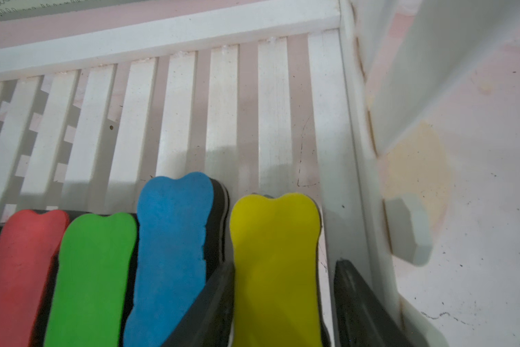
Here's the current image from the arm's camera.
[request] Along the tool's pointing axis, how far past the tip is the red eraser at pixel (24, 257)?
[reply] 0.012 m
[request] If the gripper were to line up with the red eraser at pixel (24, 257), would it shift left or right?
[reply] left
